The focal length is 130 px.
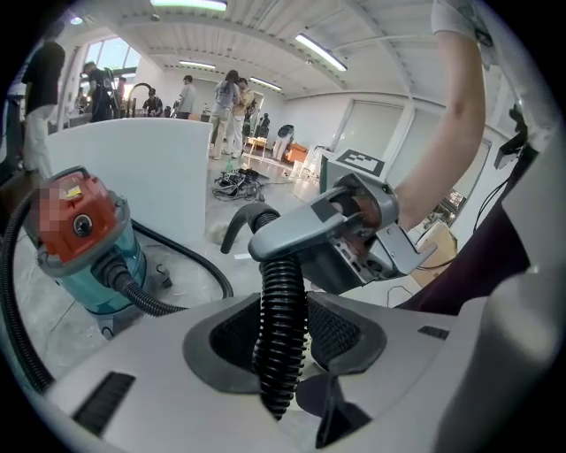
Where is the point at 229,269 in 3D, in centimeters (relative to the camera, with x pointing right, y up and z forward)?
(-25.4, -19.7, 61.2)

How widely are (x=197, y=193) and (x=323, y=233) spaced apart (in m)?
0.601

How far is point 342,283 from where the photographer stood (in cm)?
14.2

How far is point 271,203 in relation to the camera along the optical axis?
1.348 metres

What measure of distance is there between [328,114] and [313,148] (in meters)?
1.426

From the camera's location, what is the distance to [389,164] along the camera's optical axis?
89.36 inches

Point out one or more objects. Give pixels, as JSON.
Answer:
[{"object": "canister vacuum cleaner", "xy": [93, 257]}]

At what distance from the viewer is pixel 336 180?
0.137 meters

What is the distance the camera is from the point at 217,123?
2.147 metres

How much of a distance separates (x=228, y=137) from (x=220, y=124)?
34.5 centimetres

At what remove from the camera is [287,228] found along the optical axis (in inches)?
4.29

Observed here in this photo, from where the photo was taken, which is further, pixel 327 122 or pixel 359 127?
pixel 327 122

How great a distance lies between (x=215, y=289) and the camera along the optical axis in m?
0.505

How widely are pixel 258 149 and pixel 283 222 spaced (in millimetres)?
4284

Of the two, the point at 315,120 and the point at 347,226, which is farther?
the point at 315,120

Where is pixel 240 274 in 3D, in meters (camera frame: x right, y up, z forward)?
(-0.200, -0.220, 0.608)

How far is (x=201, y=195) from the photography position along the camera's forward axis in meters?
0.541

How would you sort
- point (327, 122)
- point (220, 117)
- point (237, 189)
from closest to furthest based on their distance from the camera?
point (237, 189)
point (220, 117)
point (327, 122)
